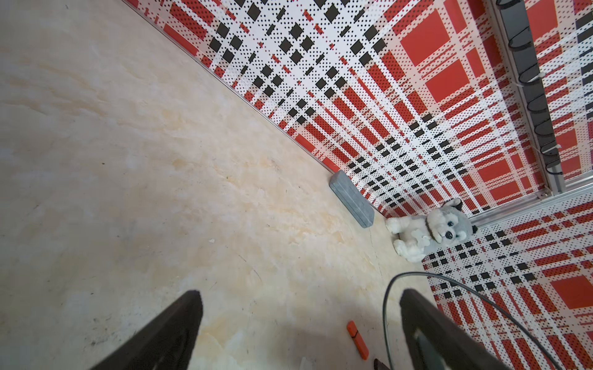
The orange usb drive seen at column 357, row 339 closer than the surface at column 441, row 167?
Yes.
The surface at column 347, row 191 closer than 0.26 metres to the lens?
No.
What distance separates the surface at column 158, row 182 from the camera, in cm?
Approx. 26.2 centimetres.
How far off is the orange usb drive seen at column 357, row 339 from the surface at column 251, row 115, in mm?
Approx. 466 millimetres.
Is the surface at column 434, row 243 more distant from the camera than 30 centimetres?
Yes.
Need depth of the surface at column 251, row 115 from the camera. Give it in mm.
Approx. 473 millimetres.
